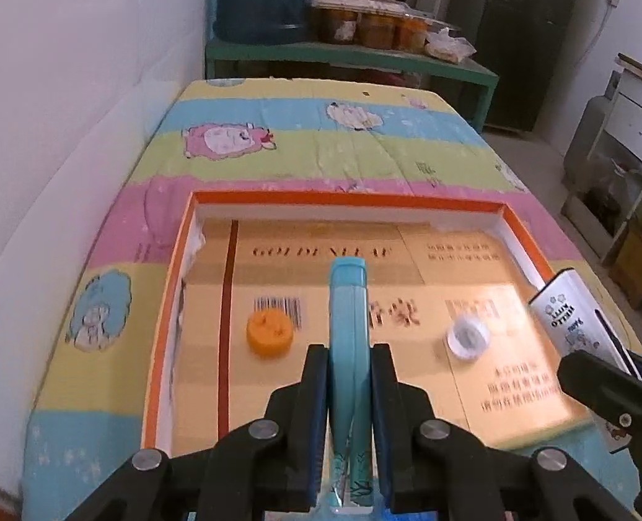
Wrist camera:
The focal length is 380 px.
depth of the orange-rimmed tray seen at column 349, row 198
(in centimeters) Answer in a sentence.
The orange-rimmed tray seen at column 349, row 198 has a depth from the camera of 32.9 centimeters.

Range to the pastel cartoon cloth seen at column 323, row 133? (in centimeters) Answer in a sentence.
The camera sees the pastel cartoon cloth seen at column 323, row 133 at a depth of 48.3 centimeters.

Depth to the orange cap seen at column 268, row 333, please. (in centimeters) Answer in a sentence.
Relative to the camera, the orange cap seen at column 268, row 333 sits at a depth of 23.0 centimeters.

